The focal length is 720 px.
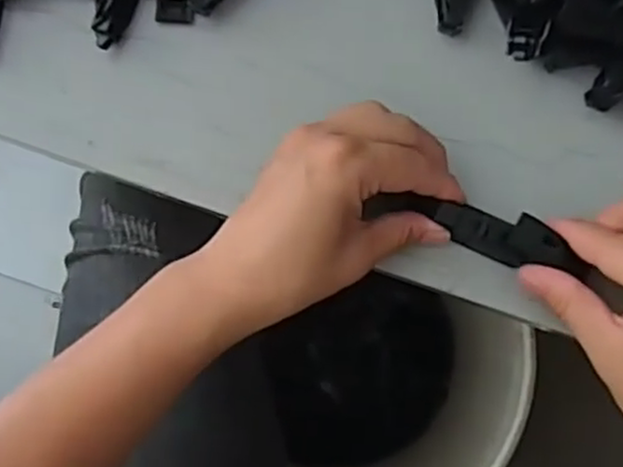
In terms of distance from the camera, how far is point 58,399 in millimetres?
292

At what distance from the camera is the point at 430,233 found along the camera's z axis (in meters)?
0.340

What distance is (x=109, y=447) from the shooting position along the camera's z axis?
0.310 metres

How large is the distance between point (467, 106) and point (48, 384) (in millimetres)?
240

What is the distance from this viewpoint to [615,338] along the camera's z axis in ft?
0.980

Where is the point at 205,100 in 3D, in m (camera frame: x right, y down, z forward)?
(-0.054, -0.067, 0.368)

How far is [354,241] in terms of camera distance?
1.027ft

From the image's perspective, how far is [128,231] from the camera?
46.5 centimetres

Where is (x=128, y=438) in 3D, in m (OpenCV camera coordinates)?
(-0.082, 0.092, 0.315)

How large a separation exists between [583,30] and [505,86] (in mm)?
44

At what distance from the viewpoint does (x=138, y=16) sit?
37.1 cm

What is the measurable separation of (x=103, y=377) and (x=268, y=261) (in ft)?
0.273

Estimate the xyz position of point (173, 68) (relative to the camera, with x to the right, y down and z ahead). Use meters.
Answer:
(-0.071, -0.084, 0.371)

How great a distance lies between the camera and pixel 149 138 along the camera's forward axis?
36.6 centimetres

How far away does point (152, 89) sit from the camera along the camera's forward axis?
37.0 centimetres
